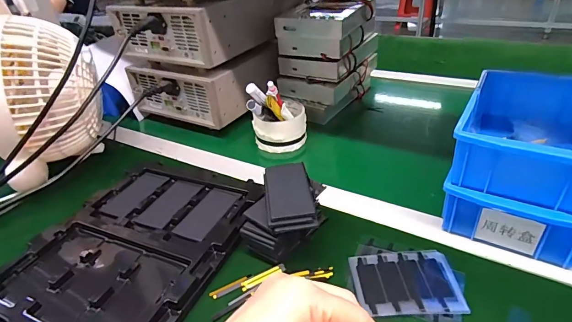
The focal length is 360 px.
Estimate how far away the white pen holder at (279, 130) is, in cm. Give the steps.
Edge pixels: (252, 125), (306, 125)
Actual size: about 8.9 cm
Size in the image = 306 - 252 = 54 px
Distance = focal length * actual size / size in the image = 360 * 8.9 / 54 = 59.3 cm
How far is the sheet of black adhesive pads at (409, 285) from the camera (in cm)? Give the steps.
Edge pixels: (353, 287), (461, 288)
Actual size: about 10.5 cm
Size in the image = sqrt((461 - 353)^2 + (288 - 287)^2) = 108 px
Distance = focal length * actual size / size in the image = 360 * 10.5 / 108 = 35.0 cm
